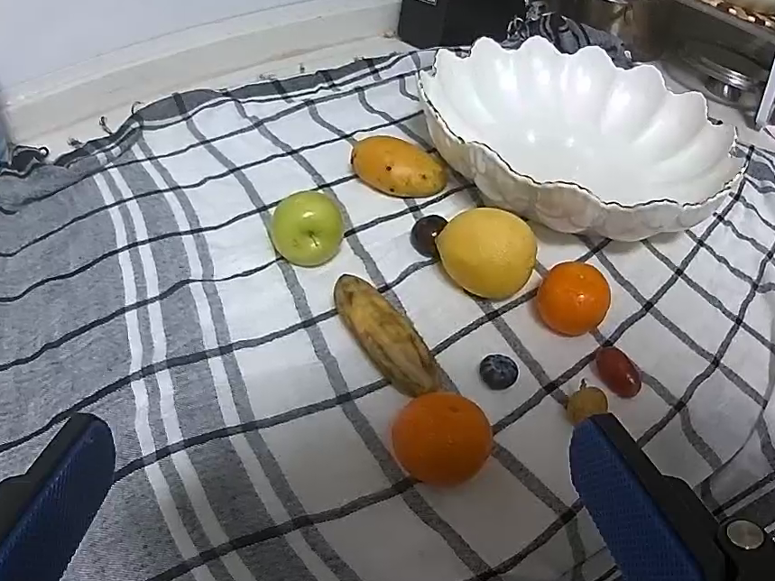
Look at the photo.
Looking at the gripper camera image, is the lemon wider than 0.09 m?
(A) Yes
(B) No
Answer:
B
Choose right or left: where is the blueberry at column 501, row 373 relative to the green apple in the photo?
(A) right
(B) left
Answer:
A
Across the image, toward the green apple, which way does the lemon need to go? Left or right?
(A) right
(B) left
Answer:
B
